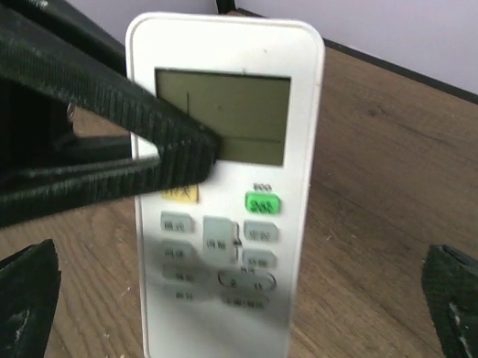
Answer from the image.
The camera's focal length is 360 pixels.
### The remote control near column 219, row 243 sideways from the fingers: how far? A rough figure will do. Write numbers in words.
Eleven millimetres left.

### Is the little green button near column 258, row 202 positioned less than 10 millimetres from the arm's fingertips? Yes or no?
No.

